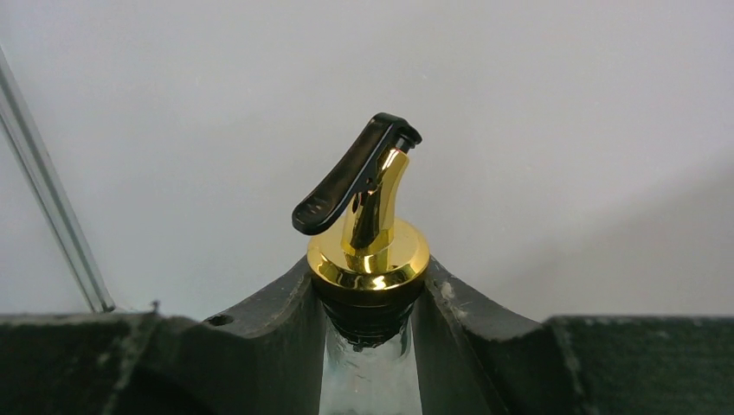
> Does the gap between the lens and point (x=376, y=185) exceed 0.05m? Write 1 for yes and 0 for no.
1
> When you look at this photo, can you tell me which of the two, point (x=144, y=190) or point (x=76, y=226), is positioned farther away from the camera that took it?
point (x=76, y=226)
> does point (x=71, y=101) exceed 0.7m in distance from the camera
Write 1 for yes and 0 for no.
0
